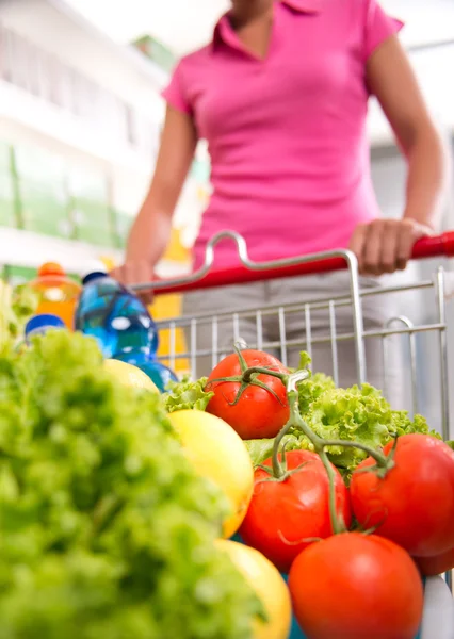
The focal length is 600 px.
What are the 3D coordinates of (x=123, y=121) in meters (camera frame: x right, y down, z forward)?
(-0.46, -0.88, 2.67)

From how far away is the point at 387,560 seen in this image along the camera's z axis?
13.4 inches

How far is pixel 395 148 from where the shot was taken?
452 centimetres

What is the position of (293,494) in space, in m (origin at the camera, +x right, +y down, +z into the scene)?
(0.05, 0.12, 0.41)

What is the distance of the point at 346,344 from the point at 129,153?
1.94 metres

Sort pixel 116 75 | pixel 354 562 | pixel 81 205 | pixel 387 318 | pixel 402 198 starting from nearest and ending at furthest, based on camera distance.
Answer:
pixel 354 562, pixel 387 318, pixel 81 205, pixel 116 75, pixel 402 198

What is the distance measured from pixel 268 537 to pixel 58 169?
194cm

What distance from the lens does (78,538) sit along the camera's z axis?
215 mm

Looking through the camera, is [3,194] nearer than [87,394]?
No

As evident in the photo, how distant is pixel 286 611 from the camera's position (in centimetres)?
32

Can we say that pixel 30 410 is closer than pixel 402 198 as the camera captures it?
Yes

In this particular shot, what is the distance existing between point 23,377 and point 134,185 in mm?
2716

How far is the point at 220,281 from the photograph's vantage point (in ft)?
3.05

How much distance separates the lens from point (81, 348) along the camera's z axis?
11.2 inches

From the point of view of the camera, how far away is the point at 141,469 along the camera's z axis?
232mm

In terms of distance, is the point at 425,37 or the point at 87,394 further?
the point at 425,37

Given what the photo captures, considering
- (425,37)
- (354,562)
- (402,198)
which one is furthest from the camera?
(402,198)

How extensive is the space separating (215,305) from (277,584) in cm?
80

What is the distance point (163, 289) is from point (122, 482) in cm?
78

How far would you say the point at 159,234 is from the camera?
1.30 m

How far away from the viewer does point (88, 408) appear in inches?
9.9

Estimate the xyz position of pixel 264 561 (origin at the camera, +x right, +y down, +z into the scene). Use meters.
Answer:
(0.02, 0.13, 0.34)

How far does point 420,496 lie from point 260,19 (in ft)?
3.63
